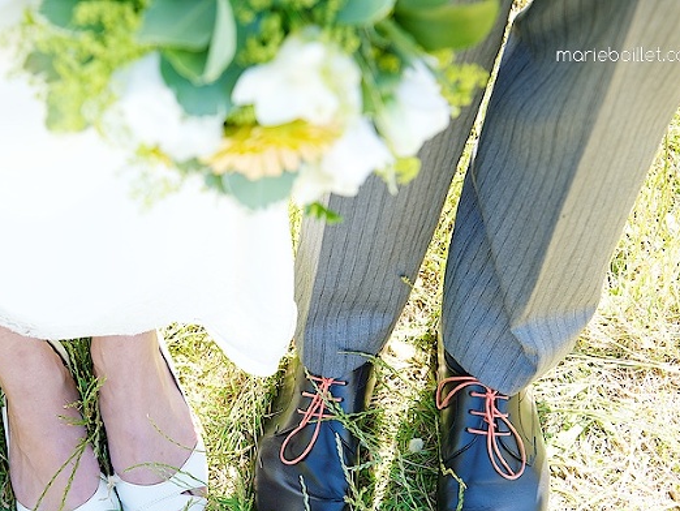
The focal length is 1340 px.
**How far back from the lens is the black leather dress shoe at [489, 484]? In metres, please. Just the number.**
1.155

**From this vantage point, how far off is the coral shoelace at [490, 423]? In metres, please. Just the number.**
1.156

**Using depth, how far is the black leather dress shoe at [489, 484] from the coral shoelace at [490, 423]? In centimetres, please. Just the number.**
5.3

